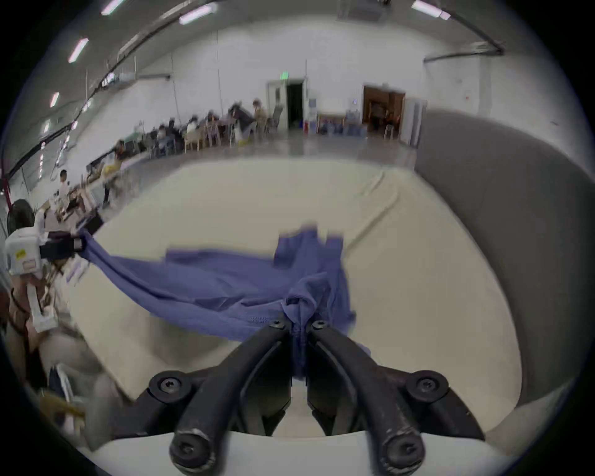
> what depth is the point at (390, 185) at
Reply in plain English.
Maybe 32.2 inches.
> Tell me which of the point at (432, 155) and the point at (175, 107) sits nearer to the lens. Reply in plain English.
The point at (432, 155) is closer to the camera.
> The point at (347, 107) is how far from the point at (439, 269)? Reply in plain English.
265.0 inches or so.
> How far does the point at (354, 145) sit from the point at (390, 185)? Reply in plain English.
Looks like 158.5 inches.
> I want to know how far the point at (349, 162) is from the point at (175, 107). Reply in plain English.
About 352.8 inches apart.
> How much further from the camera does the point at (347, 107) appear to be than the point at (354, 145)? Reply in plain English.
Depth difference is 35.9 inches.
